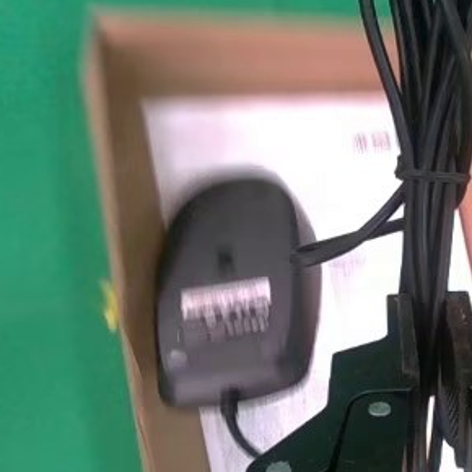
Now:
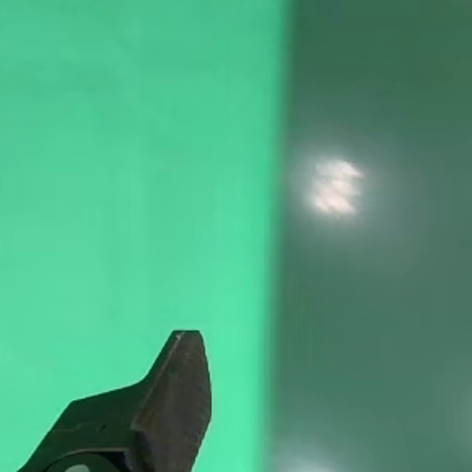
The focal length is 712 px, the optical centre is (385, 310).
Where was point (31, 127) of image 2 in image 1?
out of view
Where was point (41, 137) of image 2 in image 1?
out of view
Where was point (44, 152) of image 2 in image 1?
out of view
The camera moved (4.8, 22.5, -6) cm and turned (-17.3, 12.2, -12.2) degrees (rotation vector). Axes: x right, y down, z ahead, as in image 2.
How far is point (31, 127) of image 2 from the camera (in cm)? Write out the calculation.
Match in image 1: out of view, so can't triangulate
Depth ≈ 22.1 cm
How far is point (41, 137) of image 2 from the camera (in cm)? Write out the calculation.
Match in image 1: out of view, so can't triangulate
Depth ≈ 22.3 cm
